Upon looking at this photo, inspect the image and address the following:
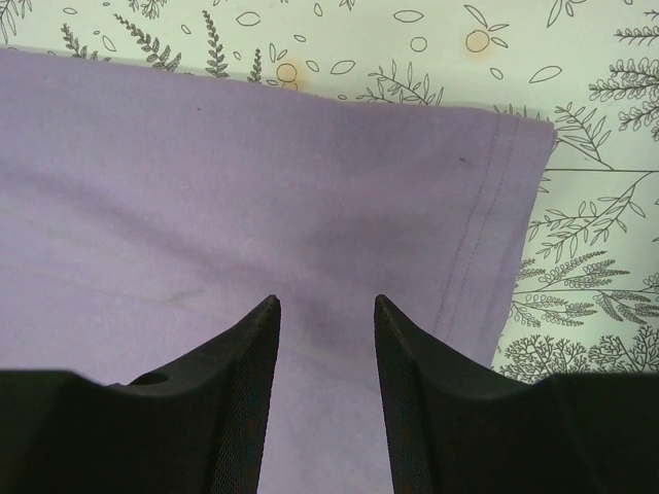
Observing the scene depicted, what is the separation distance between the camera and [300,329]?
0.701 feet

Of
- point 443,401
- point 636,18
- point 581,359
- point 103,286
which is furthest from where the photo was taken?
point 103,286

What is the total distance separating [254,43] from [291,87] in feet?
0.079

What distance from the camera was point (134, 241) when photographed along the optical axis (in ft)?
0.710

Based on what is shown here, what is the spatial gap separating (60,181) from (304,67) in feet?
0.474

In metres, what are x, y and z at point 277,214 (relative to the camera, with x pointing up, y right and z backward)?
(0.018, -0.025, -0.196)

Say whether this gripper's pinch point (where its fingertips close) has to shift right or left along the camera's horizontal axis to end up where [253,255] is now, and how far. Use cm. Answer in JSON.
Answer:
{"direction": "left", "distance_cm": 3.7}

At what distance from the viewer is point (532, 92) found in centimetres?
15.8

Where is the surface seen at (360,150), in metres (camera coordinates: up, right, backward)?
(0.044, 0.014, -0.178)

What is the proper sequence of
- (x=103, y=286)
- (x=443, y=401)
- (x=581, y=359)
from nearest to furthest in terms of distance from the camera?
(x=443, y=401)
(x=581, y=359)
(x=103, y=286)

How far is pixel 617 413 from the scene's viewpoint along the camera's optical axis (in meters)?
0.032

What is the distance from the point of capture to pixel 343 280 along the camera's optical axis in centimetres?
20.0

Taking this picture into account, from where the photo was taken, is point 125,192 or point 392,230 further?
point 125,192

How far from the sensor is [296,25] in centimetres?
16.7

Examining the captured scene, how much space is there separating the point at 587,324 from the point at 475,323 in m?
0.050

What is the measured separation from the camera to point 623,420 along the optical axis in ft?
0.104

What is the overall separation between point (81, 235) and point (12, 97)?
7.5cm

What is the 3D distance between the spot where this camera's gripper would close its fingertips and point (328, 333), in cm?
6.6

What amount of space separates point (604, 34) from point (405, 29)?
7.3cm

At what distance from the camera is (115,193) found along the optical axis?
209mm

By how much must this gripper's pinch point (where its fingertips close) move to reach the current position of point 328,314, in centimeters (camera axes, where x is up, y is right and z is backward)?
(-1.3, 0.1, -5.8)

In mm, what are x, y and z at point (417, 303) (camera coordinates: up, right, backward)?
(-25, 42, -196)

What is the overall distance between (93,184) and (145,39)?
79mm

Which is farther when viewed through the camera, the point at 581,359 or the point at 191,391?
the point at 581,359

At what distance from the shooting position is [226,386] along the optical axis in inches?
2.86

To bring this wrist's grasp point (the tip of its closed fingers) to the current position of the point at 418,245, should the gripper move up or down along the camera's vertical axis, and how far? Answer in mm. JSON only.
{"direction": "up", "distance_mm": 22}

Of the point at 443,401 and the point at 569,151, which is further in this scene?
the point at 569,151
